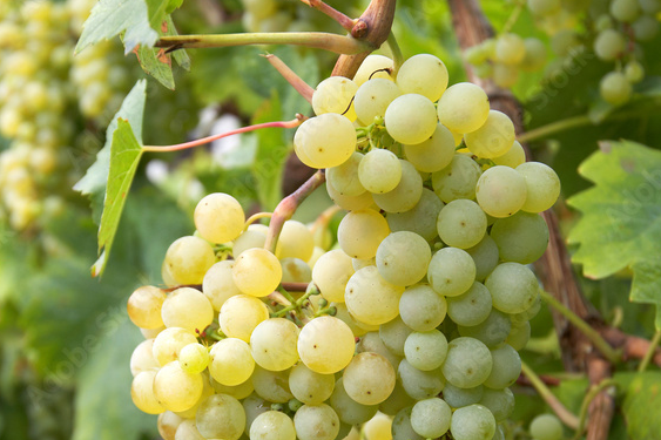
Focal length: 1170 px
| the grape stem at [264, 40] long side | 2.3 inches |
